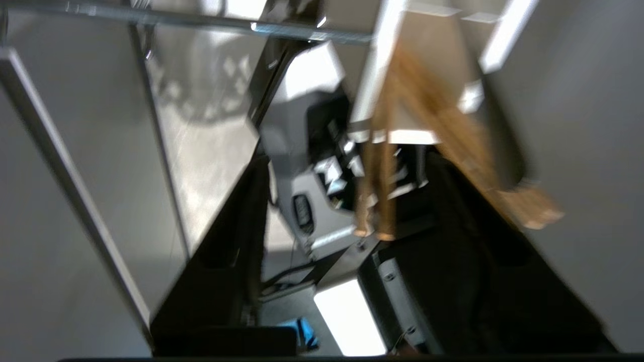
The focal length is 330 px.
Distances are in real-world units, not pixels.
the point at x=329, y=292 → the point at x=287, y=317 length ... 69 millimetres
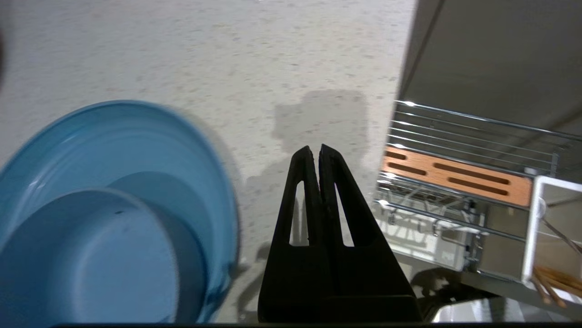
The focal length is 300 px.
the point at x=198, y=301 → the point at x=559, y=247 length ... 495 millimetres
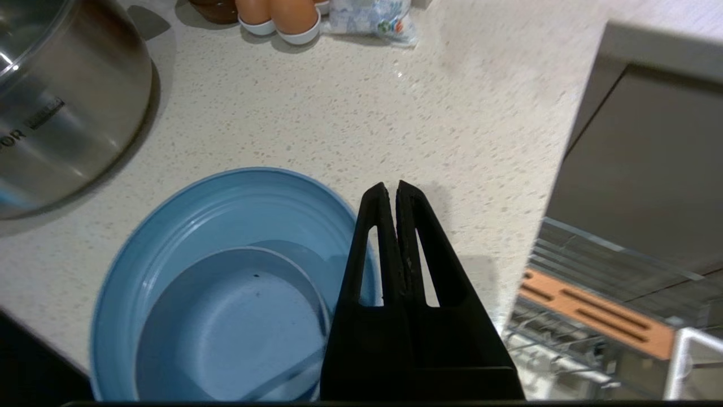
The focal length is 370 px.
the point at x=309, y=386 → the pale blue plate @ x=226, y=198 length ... 152 millimetres
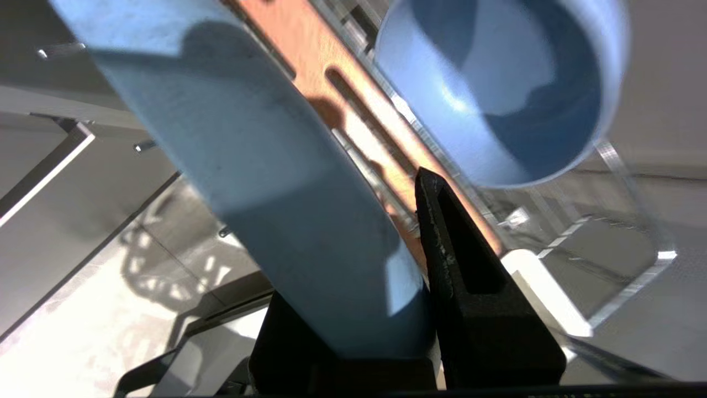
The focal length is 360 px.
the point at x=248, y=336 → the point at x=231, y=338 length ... 27 millimetres
